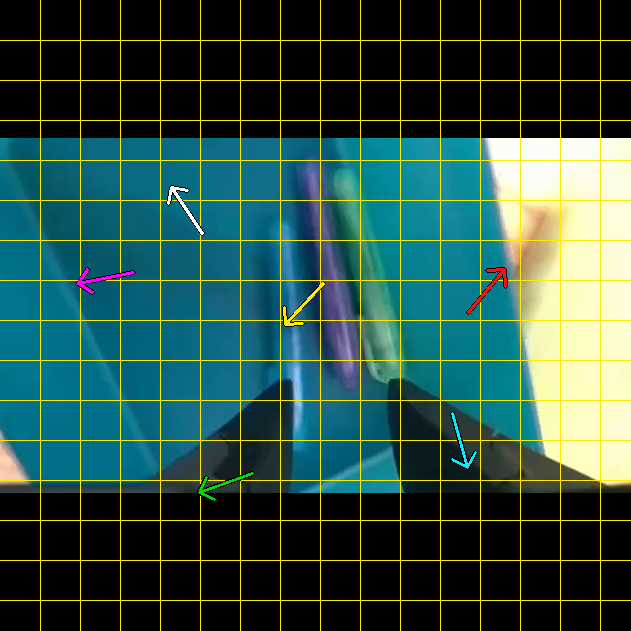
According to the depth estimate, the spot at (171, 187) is 148 millimeters from the camera.
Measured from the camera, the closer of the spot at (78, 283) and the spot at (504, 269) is the spot at (504, 269).
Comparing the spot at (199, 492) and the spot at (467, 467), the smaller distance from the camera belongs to the spot at (199, 492).
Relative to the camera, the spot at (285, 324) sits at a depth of 169 millimeters.
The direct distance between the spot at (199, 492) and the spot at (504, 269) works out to 105 millimeters.
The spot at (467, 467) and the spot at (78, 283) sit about 134 millimeters from each other.
